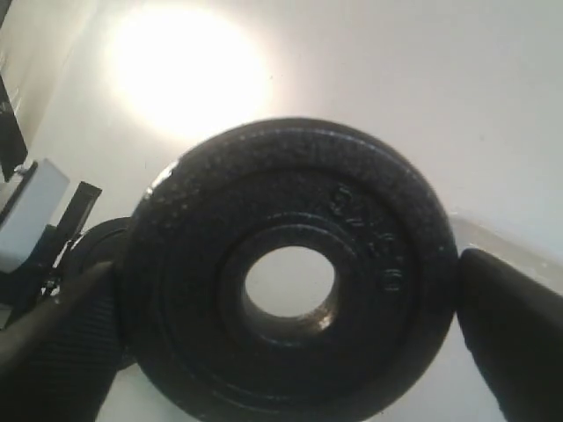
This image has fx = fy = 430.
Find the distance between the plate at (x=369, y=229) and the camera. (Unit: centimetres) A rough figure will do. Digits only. 10
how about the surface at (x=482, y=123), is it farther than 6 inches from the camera yes
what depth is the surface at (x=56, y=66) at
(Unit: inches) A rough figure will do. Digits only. 38
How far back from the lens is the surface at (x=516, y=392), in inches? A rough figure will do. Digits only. 3
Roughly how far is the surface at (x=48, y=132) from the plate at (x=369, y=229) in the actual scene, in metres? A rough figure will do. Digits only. 0.91
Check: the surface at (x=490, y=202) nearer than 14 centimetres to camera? no
